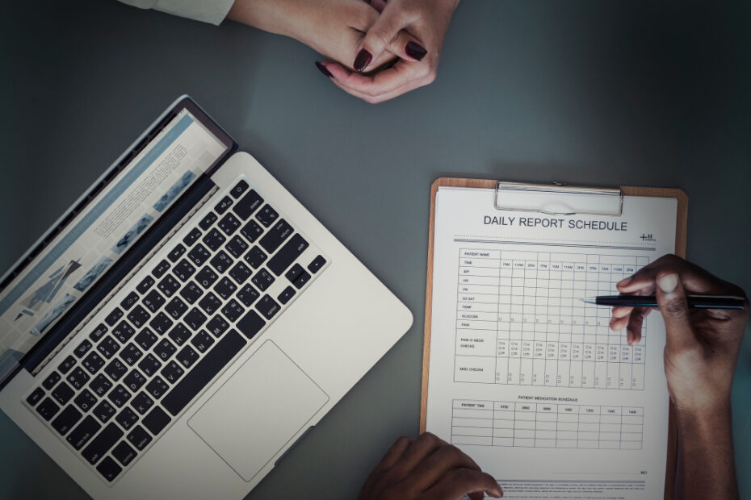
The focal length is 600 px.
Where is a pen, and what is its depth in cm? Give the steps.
Pixel: (652, 302)
Opposite edges: (583, 300), (744, 302)
Size in the image = sqrt((744 - 583)**2 + (302 - 300)**2) = 161 px
Actual size ~ 13.7 cm
Depth = focal length * actual size / size in the image = 600 * 13.7 / 161 = 51.1 cm
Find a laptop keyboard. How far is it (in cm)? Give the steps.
Pixel: (174, 330)
Opposite edges: (65, 441), (283, 218)
Size in the image = sqrt((283 - 65)**2 + (441 - 218)**2) = 312 px
Actual size ~ 26.5 cm
Depth = focal length * actual size / size in the image = 600 * 26.5 / 312 = 51.0 cm
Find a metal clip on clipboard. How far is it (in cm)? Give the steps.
Pixel: (560, 199)
Opposite edges: (497, 196), (623, 202)
Size in the image = sqrt((623 - 497)**2 + (202 - 196)**2) = 126 px
Actual size ~ 11.5 cm
Depth = focal length * actual size / size in the image = 600 * 11.5 / 126 = 54.8 cm
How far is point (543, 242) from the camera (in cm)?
54.6
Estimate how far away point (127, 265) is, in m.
0.52
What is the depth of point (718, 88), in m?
0.56
